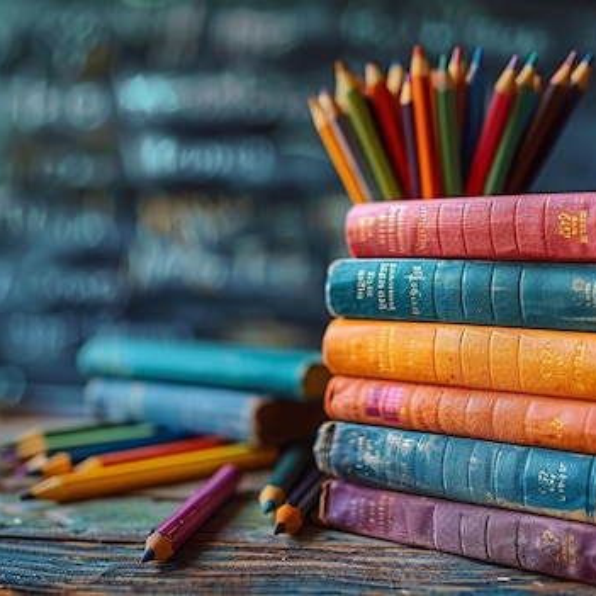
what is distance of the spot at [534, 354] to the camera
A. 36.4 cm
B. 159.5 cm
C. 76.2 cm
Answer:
C
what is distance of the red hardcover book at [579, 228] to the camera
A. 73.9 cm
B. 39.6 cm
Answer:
A
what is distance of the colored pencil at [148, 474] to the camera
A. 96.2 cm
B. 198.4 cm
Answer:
A
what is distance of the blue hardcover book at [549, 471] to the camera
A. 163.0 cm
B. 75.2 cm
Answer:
B
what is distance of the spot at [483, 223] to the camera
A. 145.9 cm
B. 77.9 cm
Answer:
B
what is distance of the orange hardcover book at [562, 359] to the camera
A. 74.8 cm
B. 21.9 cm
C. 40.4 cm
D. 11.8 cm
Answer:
A
